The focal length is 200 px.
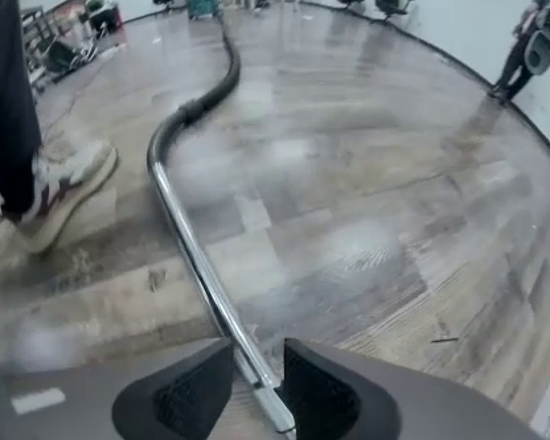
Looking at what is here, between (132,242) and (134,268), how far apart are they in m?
0.05

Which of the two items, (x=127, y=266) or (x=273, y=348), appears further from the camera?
(x=127, y=266)

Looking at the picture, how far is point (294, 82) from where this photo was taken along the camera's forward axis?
627 millimetres

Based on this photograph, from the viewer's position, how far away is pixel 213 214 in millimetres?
322

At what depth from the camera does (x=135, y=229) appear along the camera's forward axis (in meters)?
0.29

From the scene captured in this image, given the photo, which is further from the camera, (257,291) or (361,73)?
(361,73)

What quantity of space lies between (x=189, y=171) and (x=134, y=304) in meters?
0.26

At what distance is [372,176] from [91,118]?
0.84 metres

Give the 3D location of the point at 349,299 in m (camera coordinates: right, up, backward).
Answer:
(0.109, -0.112, -0.268)

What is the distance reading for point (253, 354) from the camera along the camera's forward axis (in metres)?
0.20

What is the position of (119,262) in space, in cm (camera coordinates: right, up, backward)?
(-24.5, -6.1, -26.2)

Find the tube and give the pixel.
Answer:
[193, 258]

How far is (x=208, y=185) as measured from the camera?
35.3cm

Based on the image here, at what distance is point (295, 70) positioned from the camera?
69.9cm

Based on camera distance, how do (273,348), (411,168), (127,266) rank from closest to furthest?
1. (273,348)
2. (127,266)
3. (411,168)

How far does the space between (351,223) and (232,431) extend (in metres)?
0.35

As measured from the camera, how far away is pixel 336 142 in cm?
45.7

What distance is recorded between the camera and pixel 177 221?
27.9 cm
